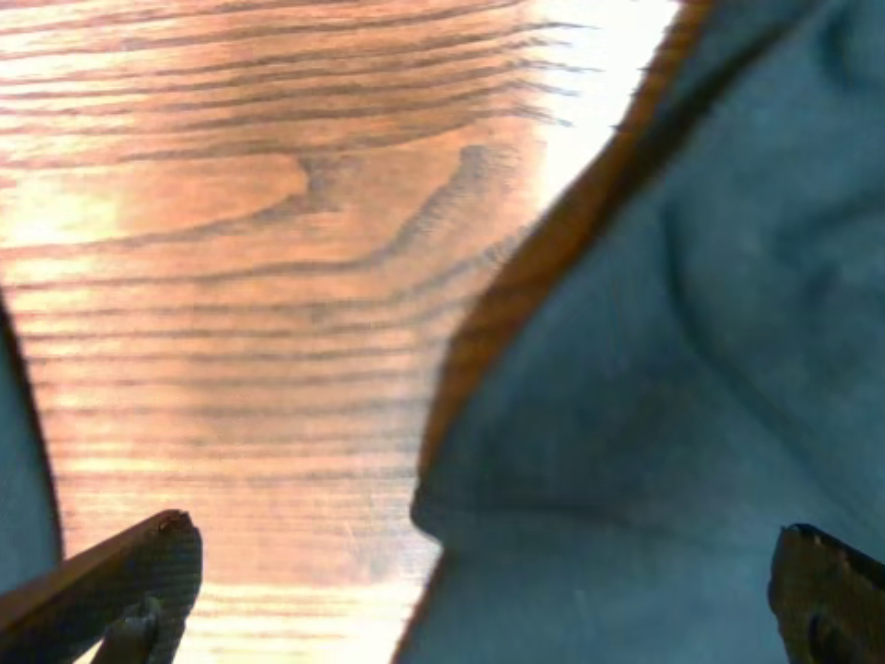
Input: how far do the fingers have to go forward to get to the fabric at (793, 360)
A rough figure will do.
Output: 5 cm.
Input: For the fingers to point straight at the fabric at (793, 360), how much horizontal and vertical travel is needed? A rough figure will do.
Output: 7 cm to the right; 0 cm up.
